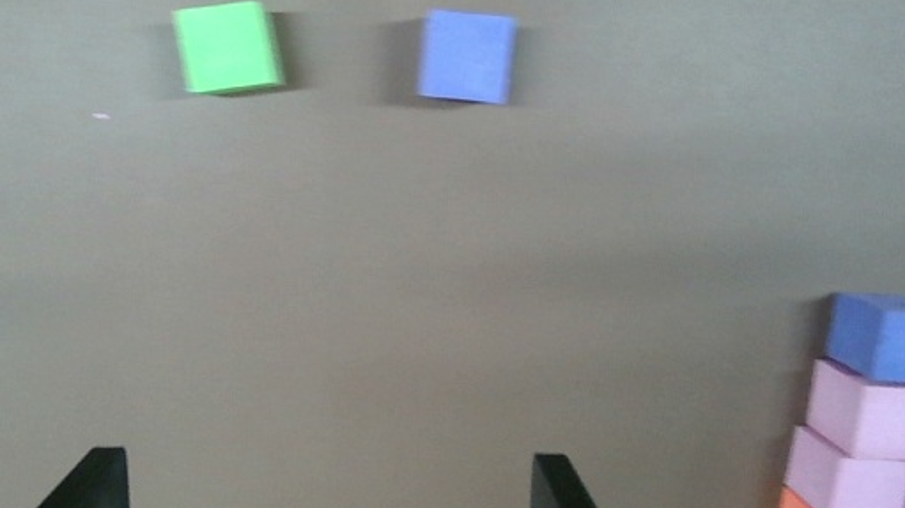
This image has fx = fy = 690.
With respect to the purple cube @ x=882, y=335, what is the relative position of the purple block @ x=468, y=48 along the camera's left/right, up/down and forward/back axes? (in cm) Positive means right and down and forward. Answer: (-33.6, -21.6, -4.3)
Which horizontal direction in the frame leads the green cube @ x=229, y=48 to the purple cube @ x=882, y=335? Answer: right
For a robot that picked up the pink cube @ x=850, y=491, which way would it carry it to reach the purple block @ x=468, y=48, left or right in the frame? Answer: left
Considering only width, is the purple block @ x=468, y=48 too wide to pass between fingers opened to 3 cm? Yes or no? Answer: yes
